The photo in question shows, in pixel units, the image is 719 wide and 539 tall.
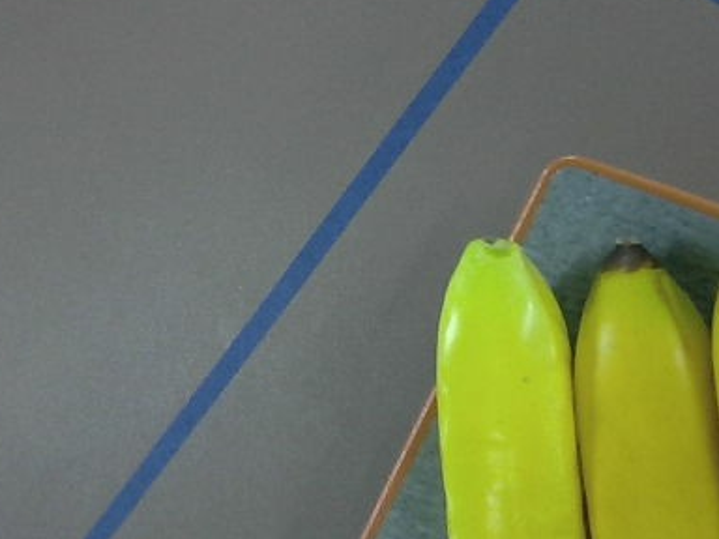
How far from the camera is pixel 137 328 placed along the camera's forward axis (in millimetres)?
391

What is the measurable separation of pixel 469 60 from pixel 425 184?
4.9 cm

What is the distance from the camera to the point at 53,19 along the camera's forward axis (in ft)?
1.441

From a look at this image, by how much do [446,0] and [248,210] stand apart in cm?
11.8

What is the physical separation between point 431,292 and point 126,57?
0.639 ft

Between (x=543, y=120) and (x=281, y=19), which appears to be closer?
(x=543, y=120)

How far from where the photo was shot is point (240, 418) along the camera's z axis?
14.10 inches

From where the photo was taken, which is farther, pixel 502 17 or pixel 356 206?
pixel 356 206

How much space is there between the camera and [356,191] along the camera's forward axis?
339 mm

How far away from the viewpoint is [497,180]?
0.308m

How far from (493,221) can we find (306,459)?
0.116 meters

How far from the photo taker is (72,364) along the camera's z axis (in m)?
0.408

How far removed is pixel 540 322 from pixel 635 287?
25 mm

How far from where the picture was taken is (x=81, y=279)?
1.349ft

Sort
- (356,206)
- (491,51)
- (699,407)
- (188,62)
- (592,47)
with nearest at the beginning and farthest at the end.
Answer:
(699,407)
(592,47)
(491,51)
(356,206)
(188,62)

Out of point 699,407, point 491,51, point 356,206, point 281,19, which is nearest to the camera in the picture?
point 699,407

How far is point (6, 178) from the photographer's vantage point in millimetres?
444

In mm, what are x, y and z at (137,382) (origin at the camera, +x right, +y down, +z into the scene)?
(-94, 48, 388)

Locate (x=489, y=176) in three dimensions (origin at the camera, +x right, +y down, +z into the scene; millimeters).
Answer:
(47, -33, 310)

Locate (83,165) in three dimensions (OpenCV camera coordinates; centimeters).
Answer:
(-12.8, -4.9, 41.8)

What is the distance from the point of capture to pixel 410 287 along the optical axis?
32.3 centimetres

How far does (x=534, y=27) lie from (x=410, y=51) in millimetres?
51

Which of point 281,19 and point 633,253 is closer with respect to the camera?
point 633,253
